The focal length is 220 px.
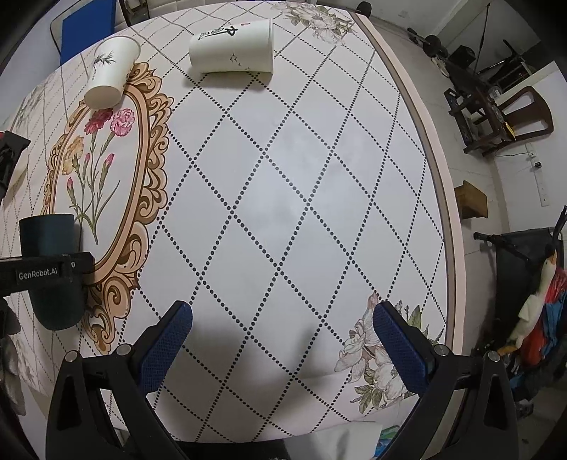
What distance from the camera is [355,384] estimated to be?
0.187m

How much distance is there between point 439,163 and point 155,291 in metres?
0.363

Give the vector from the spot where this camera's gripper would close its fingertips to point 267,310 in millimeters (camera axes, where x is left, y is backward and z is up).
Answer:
(13, -54, -24)

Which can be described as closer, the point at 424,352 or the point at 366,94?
the point at 424,352

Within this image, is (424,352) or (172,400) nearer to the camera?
(424,352)

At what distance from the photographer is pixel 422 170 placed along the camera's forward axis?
0.218 metres

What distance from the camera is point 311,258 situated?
192 mm

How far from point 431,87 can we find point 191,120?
2.109 m

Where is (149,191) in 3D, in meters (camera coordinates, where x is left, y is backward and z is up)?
(0.125, -0.177, 0.046)

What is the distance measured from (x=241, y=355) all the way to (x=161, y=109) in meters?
0.266

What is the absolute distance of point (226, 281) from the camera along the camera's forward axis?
7.11 inches

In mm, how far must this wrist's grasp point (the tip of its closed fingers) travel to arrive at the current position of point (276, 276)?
58

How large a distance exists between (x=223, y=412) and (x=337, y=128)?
32.1cm

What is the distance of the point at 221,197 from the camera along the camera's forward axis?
18.5 cm

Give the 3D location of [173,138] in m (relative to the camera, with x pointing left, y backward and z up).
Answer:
(0.108, -0.183, 0.103)

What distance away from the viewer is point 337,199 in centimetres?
19.9

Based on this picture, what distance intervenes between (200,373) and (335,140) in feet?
0.874

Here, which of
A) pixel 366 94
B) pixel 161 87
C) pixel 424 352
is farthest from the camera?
pixel 366 94

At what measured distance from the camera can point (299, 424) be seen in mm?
175

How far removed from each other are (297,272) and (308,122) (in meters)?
0.152

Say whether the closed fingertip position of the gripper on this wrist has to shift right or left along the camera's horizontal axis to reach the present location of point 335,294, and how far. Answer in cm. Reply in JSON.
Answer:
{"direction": "right", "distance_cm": 4.8}

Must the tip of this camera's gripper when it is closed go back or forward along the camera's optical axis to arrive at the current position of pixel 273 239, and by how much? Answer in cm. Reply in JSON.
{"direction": "forward", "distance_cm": 5.9}

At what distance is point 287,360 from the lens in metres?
0.181

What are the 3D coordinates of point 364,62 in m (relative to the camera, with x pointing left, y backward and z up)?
(-0.122, -0.225, 0.262)

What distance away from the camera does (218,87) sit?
0.633ft

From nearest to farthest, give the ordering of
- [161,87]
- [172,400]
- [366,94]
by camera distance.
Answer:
[172,400] < [161,87] < [366,94]
